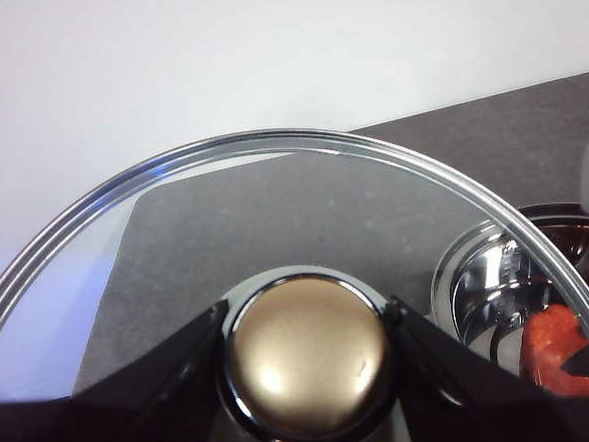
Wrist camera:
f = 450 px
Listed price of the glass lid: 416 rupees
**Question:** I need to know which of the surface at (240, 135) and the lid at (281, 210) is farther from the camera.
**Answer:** lid at (281, 210)

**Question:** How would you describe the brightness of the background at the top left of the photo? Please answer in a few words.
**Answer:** Bright and washed out

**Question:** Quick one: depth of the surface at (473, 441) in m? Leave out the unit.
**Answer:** 0.082

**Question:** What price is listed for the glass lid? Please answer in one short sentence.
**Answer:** The listed price of the glass lid is 416 rupees.

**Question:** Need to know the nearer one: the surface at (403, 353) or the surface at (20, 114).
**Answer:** surface at (403, 353)

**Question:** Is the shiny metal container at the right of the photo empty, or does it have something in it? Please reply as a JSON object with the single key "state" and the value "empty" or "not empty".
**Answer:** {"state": "not empty"}

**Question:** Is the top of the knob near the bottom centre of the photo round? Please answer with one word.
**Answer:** Yes

